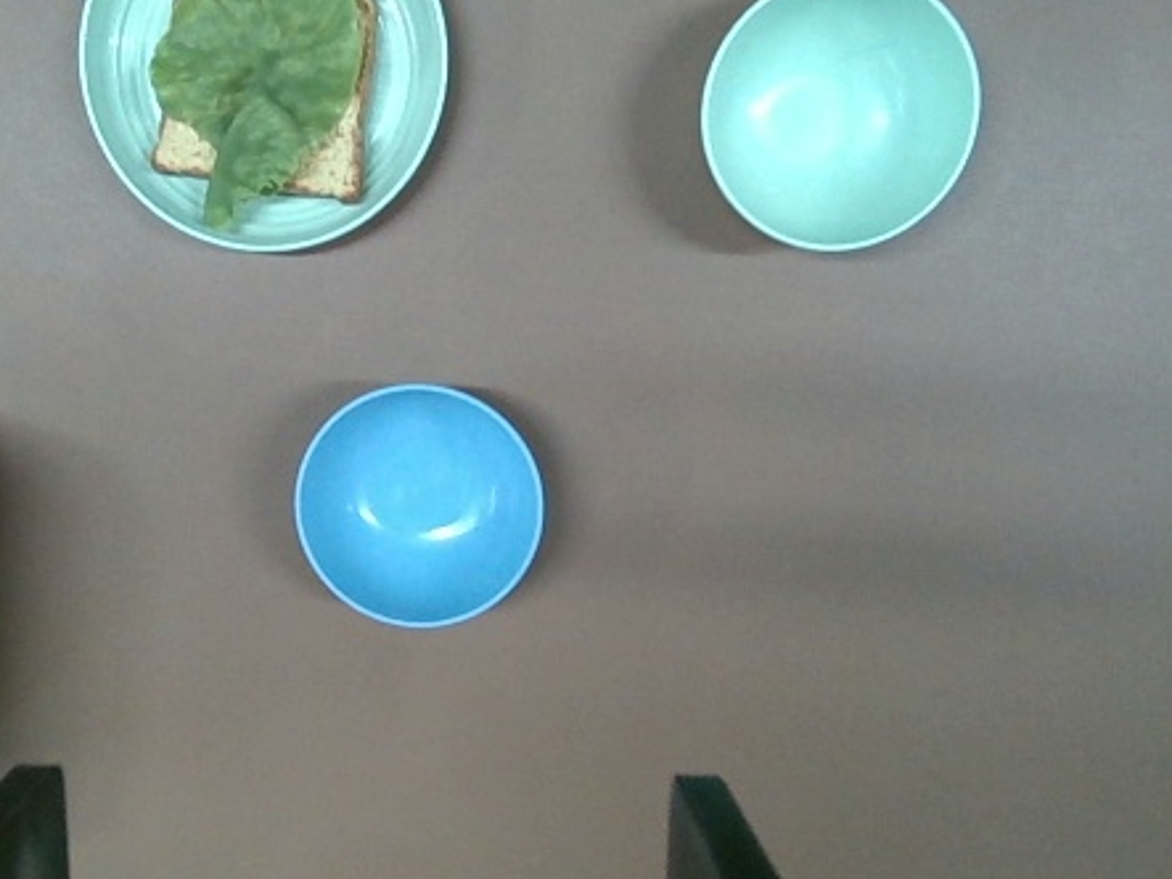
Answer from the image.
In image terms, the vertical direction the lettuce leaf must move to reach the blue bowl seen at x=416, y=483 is down.
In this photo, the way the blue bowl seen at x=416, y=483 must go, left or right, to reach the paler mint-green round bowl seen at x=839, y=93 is right.
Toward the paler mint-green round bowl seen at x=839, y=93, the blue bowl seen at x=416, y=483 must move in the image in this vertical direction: up.
